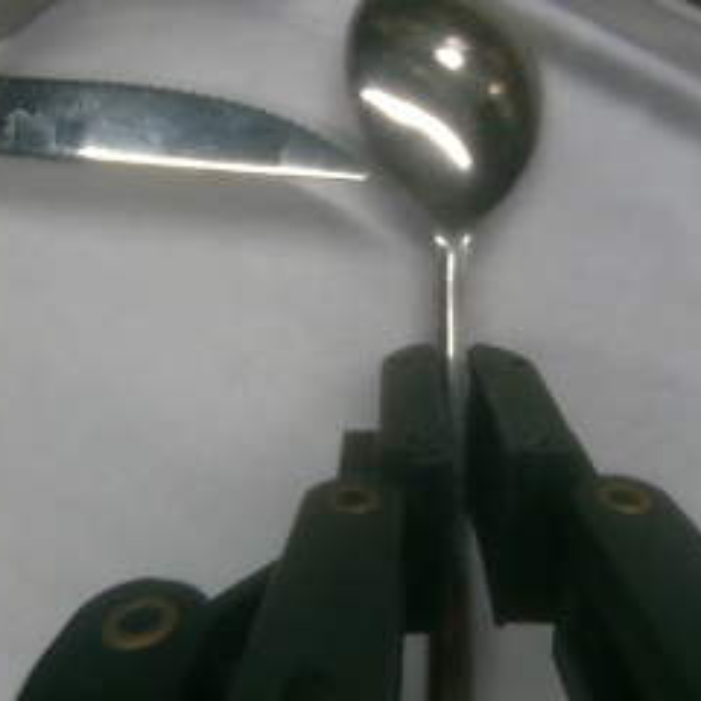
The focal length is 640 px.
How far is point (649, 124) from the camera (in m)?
0.122
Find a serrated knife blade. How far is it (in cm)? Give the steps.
Location: (65, 124)
Edge pixels: (68, 160), (74, 81)
Apparent size = sqrt((74 - 68)^2 + (160 - 81)^2) = 79 px
Physical size: about 1.3 cm
Depth = focal length * physical size / apparent size = 640 * 1.3 / 79 = 10.5 cm
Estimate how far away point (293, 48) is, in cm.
12.3
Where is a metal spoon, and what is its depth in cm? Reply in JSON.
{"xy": [448, 100], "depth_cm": 9.2}
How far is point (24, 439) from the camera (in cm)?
11.4
